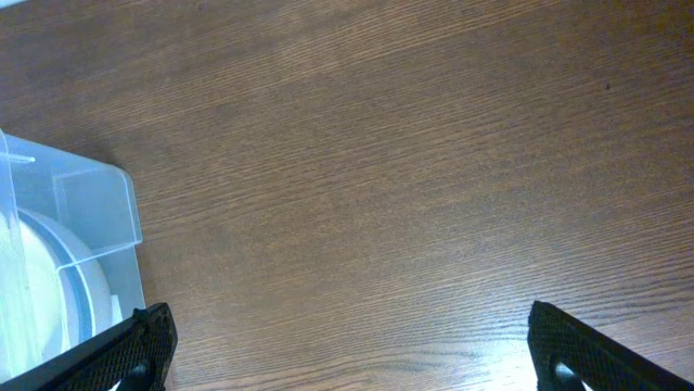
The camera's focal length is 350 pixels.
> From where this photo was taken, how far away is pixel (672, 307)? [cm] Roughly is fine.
Approximately 29cm
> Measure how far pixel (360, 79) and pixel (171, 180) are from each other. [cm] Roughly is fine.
Approximately 20cm
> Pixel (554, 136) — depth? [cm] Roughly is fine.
Approximately 30cm
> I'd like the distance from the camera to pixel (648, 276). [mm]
Approximately 291mm
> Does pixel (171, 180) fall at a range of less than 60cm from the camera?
Yes
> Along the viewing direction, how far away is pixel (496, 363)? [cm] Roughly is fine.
Approximately 30cm
